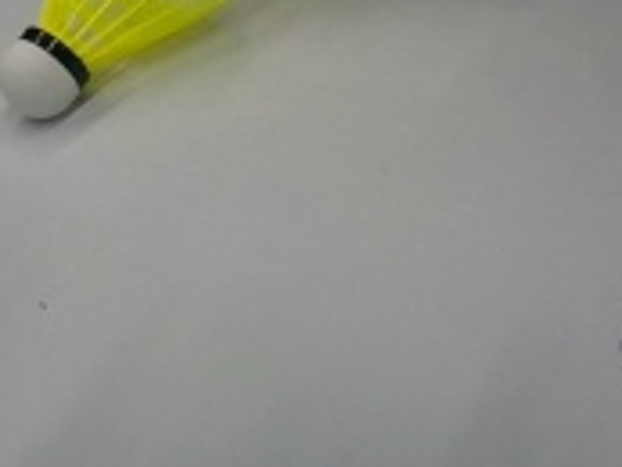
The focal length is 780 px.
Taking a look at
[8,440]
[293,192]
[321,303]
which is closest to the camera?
[8,440]

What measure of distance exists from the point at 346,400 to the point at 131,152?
11.5 cm

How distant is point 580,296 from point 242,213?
87 mm

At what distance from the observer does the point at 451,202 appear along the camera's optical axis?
0.680 feet

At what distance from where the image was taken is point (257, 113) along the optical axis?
24.7 cm

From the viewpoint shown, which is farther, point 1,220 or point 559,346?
point 1,220

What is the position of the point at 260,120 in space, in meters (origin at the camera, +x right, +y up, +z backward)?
(-0.016, 0.035, -0.244)

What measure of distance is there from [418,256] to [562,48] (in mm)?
102

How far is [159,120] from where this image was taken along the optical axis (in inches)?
9.83

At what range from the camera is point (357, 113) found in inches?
9.49

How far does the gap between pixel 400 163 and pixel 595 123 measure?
0.178ft

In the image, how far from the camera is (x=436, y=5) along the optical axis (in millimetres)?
284

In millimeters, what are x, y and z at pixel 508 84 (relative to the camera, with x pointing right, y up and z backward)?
(59, 45, -244)

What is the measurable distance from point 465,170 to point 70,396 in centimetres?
11.9

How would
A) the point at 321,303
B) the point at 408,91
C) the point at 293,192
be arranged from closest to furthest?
the point at 321,303 < the point at 293,192 < the point at 408,91

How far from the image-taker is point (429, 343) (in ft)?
0.574

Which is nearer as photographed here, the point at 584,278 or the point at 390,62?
the point at 584,278

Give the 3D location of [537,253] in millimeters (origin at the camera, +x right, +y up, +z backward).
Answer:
(53, -5, -192)

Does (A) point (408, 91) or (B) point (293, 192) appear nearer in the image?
(B) point (293, 192)

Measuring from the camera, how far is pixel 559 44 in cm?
25.6

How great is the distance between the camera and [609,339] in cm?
17.2

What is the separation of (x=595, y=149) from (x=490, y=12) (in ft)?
0.264

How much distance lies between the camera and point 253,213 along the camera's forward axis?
212 millimetres
